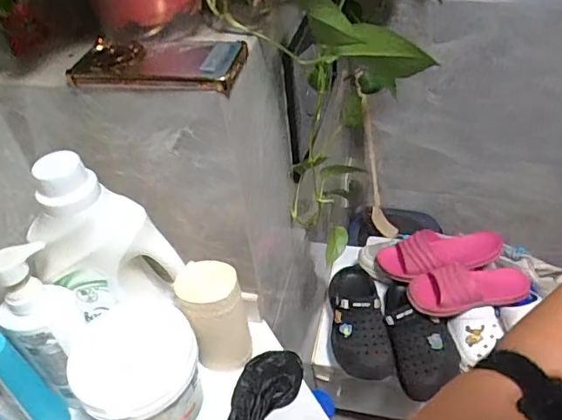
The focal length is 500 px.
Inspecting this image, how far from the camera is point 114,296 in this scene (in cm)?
55.6

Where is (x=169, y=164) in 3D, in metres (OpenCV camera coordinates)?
(-0.120, -0.048, 0.537)

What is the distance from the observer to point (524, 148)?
137.3 cm

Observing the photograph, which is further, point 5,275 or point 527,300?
point 527,300

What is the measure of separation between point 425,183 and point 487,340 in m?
0.606

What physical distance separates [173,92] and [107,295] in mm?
240

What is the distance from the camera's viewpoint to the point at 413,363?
94.2 centimetres

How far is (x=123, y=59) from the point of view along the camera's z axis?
49.5cm

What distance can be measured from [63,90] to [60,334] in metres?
0.252

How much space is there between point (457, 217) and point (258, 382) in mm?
1098

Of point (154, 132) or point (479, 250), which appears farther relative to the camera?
point (479, 250)

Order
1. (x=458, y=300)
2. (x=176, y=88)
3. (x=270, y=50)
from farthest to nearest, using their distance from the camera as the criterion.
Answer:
1. (x=458, y=300)
2. (x=270, y=50)
3. (x=176, y=88)

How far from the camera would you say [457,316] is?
0.977 m

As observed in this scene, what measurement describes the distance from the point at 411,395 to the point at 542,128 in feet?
2.691

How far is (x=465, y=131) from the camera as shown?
1.371 m

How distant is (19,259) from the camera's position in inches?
18.96

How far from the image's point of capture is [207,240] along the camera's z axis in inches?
23.99

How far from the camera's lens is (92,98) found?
1.630ft

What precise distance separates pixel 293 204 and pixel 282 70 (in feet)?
0.671

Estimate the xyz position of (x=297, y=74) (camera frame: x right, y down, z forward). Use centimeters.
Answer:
(2.3, -18.0, 66.6)

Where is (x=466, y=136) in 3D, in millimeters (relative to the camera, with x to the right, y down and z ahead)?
(513, -202, 1381)

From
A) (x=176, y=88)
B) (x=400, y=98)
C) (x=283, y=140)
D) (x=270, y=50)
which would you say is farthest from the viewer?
(x=400, y=98)

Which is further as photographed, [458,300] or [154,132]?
[458,300]
